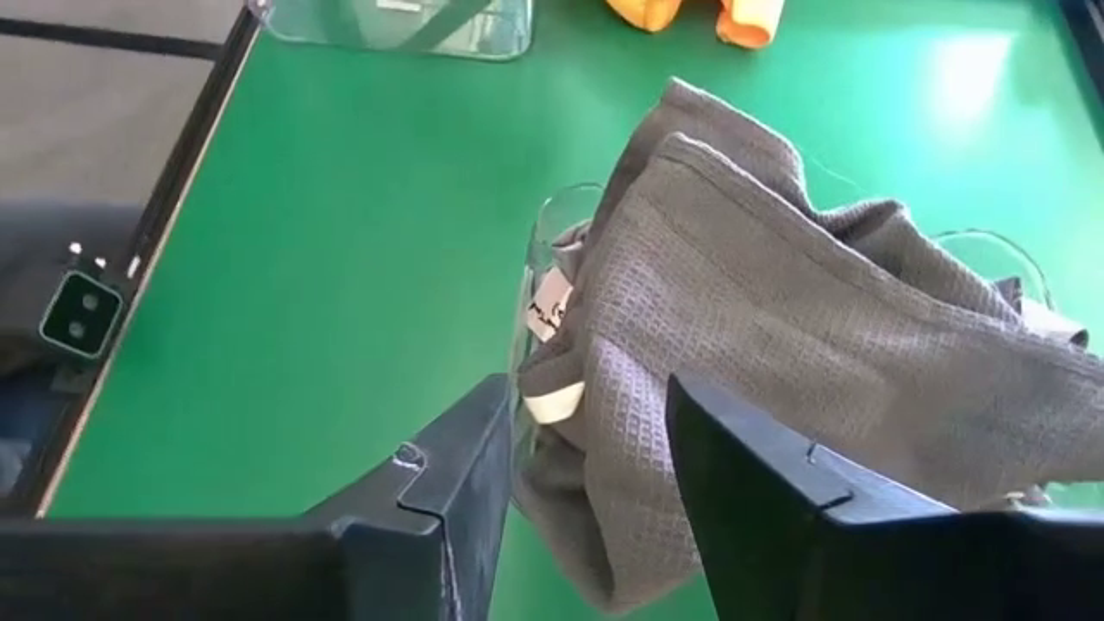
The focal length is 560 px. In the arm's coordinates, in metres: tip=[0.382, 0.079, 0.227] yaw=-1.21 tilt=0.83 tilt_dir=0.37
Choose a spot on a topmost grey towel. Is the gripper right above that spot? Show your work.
Topmost grey towel: pixel (790, 301)
Spot straight below the gripper: (584, 489)
Gap right in the image ≈ 0.088 m
Gap up in the image ≈ 0.078 m
Image right, in the arm's axes = (cos(yaw), sin(yaw)) = (cos(-1.21), sin(-1.21)) = (0.353, -0.936)
Image up, in the arm's axes = (-sin(yaw), cos(yaw)) = (0.936, 0.353)
Move = gap right × image right + gap up × image up = 0.088 × (0.353, -0.936) + 0.078 × (0.936, 0.353) = (0.104, -0.055) m
Target = tip + move = (0.382, 0.079) + (0.104, -0.055) = (0.486, 0.024) m
Distance to move = √(0.104² + (-0.055)²) = 0.118 m
Lined up (within 0.02 m)? 0.118 ≥ 0.02, so no
